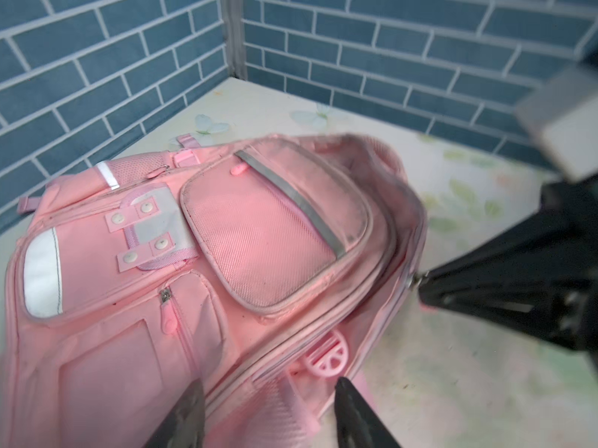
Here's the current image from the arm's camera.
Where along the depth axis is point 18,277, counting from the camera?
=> 209 mm
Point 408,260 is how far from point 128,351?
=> 245 mm
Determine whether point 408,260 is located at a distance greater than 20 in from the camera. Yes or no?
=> no
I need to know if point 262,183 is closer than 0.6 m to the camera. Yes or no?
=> yes
